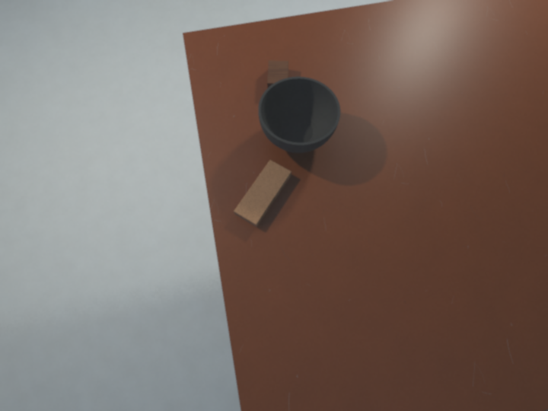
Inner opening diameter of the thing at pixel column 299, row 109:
5.6 inches
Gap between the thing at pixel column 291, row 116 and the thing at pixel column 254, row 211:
1.1 inches
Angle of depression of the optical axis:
69 deg
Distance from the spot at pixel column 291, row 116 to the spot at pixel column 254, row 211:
8.8 inches
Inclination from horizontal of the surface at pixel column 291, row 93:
67 deg
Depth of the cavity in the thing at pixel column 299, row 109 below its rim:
2.8 inches
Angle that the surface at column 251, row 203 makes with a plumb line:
90 deg
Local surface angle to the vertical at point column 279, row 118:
51 deg
